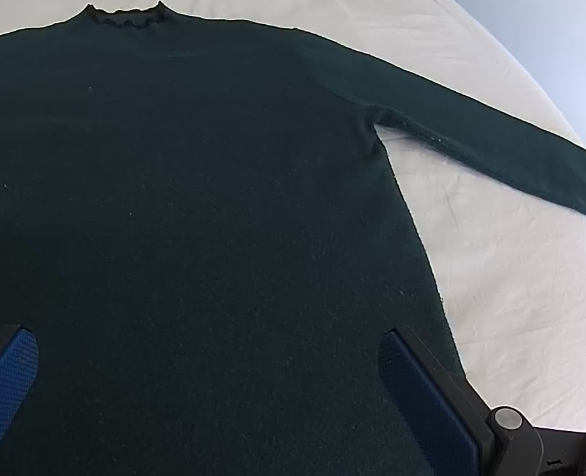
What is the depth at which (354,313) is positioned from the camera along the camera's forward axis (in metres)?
0.284

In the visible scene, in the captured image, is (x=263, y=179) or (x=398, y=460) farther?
(x=263, y=179)

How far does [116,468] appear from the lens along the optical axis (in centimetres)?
19.1

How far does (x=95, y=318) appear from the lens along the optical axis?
24.3 centimetres

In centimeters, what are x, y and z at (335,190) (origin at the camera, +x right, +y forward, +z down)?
(3.7, 35.1, -4.0)

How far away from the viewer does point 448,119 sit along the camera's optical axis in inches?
17.69

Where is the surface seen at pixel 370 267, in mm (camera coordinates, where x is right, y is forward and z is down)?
(59, 310, 22)

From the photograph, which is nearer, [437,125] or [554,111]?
[437,125]

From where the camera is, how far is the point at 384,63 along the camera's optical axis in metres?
0.508

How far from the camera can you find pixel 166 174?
1.072ft

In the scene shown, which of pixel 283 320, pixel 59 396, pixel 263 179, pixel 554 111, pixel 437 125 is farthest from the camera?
pixel 554 111

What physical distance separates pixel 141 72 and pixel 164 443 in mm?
372

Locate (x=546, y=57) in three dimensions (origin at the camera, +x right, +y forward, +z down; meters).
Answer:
(1.029, 1.303, -0.657)

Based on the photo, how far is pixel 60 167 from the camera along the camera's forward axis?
0.310m

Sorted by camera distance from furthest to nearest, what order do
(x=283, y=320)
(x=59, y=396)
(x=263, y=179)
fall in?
1. (x=263, y=179)
2. (x=283, y=320)
3. (x=59, y=396)

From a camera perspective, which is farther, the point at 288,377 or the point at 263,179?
the point at 263,179

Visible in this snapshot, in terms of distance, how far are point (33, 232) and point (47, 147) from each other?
97 millimetres

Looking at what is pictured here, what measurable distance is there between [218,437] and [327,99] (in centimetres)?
34.4

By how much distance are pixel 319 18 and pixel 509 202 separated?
423 millimetres

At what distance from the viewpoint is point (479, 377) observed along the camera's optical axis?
0.274 meters

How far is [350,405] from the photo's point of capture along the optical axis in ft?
0.799

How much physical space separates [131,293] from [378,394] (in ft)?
0.570

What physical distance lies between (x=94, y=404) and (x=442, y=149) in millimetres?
389
